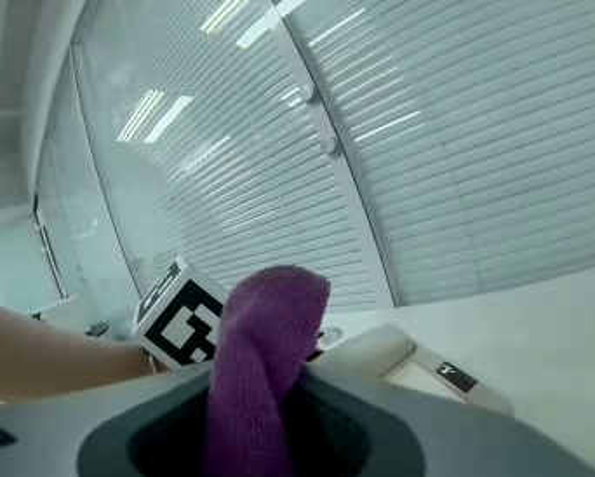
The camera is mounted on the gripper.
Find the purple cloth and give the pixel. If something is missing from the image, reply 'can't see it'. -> (258, 350)
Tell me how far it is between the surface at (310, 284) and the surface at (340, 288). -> I get 0.488 metres.
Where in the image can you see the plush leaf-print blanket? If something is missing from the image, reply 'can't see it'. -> can't see it
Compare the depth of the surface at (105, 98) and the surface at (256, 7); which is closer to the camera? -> Pretty sure it's the surface at (256, 7).
